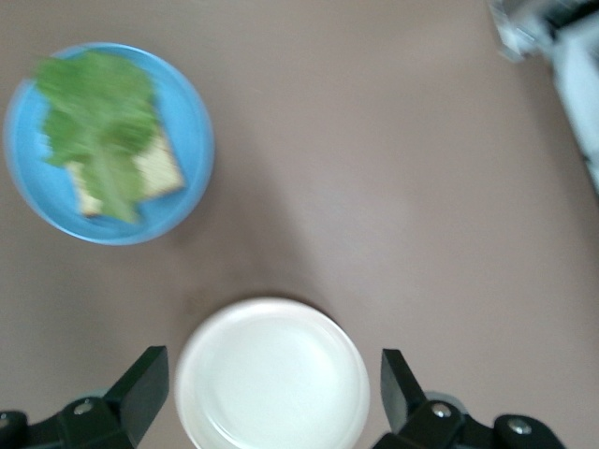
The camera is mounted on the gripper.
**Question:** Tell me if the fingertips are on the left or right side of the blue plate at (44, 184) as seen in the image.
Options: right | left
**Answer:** right

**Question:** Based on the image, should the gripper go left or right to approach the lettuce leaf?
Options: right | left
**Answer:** left

